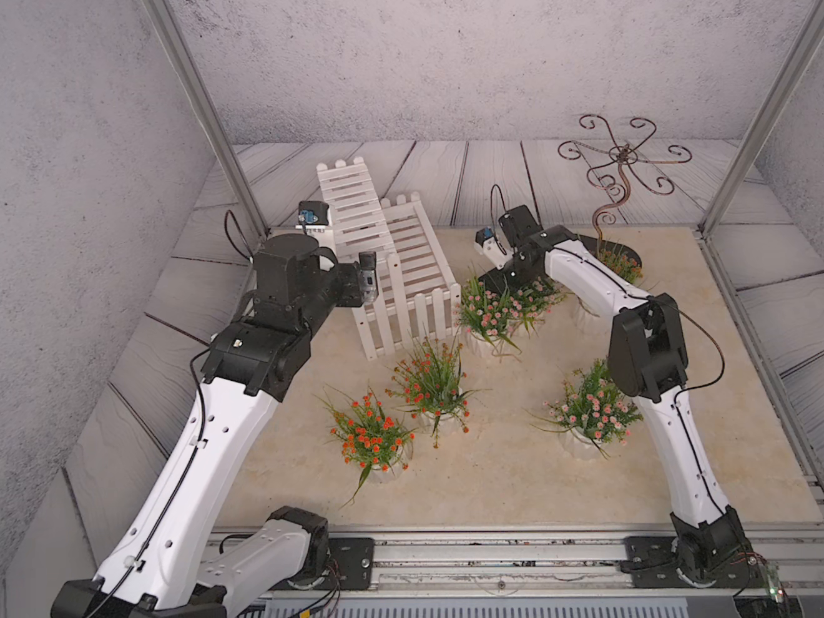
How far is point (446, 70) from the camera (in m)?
0.956
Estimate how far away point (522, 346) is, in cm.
100.6
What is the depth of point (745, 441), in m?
0.877
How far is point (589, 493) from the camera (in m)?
0.818
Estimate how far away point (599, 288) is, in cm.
68.3
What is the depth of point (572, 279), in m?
0.725
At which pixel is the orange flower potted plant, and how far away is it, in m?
(369, 441), 0.722 m
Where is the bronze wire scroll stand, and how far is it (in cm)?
(621, 156), 92.5 cm
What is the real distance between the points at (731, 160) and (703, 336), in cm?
70.2
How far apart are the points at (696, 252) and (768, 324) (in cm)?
22.8
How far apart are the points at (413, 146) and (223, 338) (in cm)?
71.5
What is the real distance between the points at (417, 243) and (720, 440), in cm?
70.2
